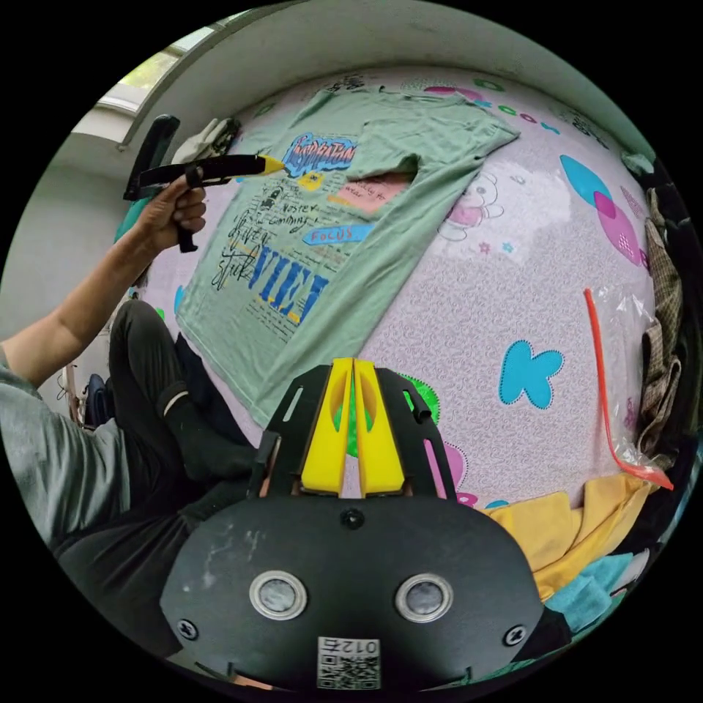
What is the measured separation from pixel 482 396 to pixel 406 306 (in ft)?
0.496

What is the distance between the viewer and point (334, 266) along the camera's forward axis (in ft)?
0.933

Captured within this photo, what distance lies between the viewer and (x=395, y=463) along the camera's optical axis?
6.4cm

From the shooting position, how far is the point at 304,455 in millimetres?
65

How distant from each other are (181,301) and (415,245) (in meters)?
0.577

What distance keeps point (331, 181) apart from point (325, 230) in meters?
0.108

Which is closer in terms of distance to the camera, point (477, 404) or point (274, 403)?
point (477, 404)

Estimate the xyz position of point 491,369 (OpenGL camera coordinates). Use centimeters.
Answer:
(17.2, -1.4, -22.4)

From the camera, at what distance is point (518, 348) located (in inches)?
8.31

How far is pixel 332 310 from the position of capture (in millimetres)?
272

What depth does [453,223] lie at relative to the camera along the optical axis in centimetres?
22.9

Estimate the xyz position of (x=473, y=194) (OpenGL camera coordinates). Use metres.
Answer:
(0.176, 0.240, -0.214)

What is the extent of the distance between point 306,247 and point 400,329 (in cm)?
19.8

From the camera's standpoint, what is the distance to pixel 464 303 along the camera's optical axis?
0.232m

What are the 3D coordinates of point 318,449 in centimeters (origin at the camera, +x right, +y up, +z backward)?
(-1.2, -3.2, -6.8)

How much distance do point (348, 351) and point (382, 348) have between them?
4.6 cm

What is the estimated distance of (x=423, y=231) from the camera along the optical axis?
0.229 meters

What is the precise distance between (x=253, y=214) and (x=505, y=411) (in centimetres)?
55.8

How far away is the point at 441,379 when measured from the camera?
0.245 metres

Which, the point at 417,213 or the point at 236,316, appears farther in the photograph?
the point at 236,316

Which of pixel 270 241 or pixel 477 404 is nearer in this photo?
pixel 477 404
